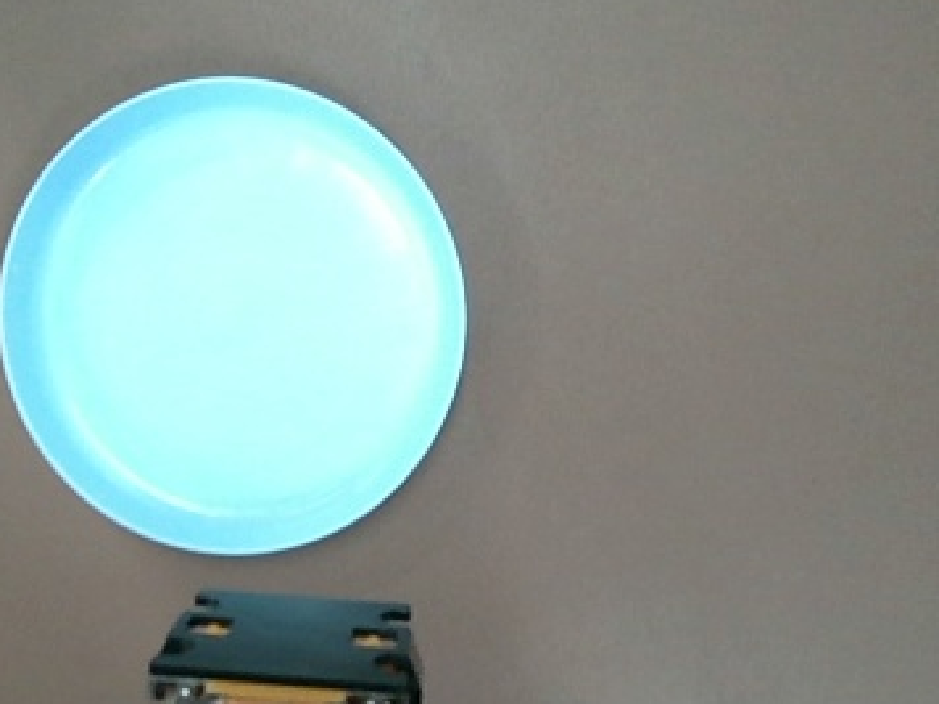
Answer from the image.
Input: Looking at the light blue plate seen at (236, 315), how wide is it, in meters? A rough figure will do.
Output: Approx. 0.19 meters
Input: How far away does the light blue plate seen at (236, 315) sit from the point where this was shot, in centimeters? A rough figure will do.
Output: Approx. 42 centimeters
